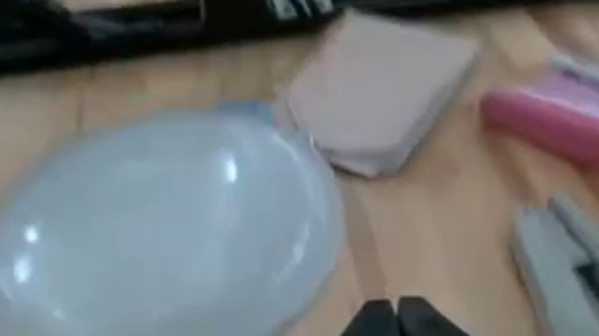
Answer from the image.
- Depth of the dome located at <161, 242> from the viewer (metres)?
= 0.153
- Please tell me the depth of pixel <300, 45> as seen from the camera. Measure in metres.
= 0.565
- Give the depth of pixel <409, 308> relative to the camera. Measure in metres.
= 0.099
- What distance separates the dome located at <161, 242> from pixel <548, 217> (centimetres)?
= 25.4
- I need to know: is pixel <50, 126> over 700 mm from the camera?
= no
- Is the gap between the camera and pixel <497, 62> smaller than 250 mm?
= no
